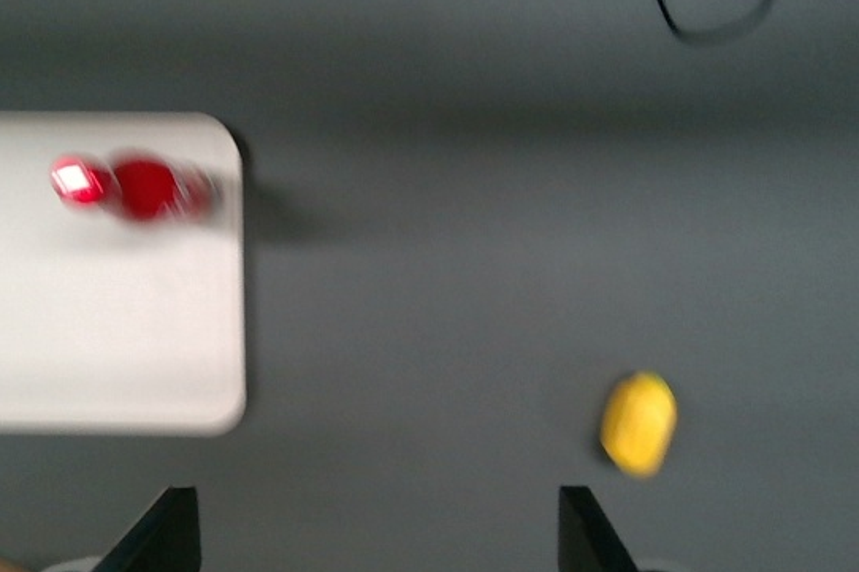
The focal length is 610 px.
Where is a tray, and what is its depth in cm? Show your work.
Position in the image: (53, 322)
Edge pixels: (69, 432), (72, 115)
Span in the image = √((72 - 69)² + (432 - 115)²) = 317 px
True span ≈ 27.3 cm
Depth = focal length · true span / span in the image = 610 · 27.3 / 317 = 52.5 cm
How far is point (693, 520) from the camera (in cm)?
54.9
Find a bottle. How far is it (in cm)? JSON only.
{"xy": [135, 187], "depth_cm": 40.0}
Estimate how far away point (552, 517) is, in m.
0.55
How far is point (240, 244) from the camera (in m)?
0.52
